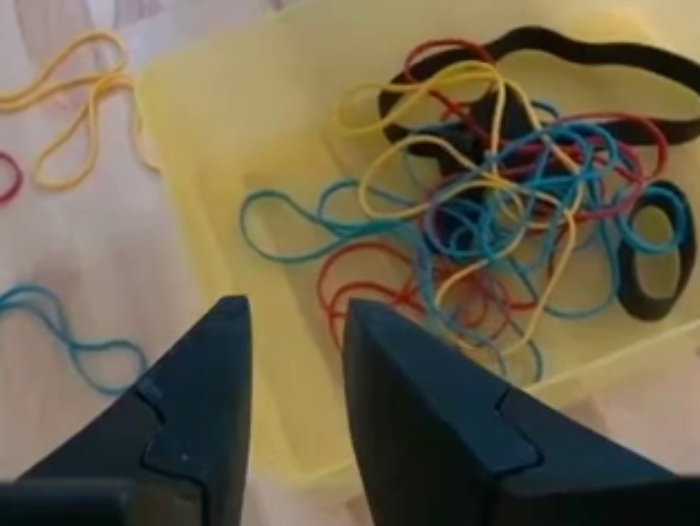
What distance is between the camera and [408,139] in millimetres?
322

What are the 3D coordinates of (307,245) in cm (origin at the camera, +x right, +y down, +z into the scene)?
(-2.0, -0.8, 32.9)

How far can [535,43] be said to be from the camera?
0.36 metres

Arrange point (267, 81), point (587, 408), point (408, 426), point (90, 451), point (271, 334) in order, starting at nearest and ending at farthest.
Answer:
point (90, 451)
point (408, 426)
point (587, 408)
point (271, 334)
point (267, 81)

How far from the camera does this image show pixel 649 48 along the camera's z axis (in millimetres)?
347

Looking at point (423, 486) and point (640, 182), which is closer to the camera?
point (423, 486)

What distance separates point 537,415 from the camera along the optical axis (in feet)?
0.24

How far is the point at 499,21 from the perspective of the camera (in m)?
0.36

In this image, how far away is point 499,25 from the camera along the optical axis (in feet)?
1.19

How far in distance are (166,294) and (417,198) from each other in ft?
0.40

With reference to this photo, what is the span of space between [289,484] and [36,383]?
0.12m

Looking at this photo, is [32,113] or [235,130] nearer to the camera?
[235,130]

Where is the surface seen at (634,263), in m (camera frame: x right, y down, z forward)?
(0.106, -0.001, 0.297)

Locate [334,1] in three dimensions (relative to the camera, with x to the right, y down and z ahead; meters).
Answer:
(-0.007, -0.114, 0.313)

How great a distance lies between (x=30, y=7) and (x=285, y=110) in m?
0.19

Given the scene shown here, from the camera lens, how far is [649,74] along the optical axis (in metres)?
0.36

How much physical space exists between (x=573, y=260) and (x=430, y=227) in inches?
2.37

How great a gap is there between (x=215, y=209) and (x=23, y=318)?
0.10 metres

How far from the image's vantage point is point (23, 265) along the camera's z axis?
0.33 m

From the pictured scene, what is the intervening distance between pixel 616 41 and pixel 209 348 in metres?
0.34

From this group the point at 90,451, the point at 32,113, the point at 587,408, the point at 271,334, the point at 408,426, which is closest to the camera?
the point at 90,451

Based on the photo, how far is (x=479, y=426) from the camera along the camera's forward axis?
0.07 meters

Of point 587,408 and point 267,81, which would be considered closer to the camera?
point 587,408
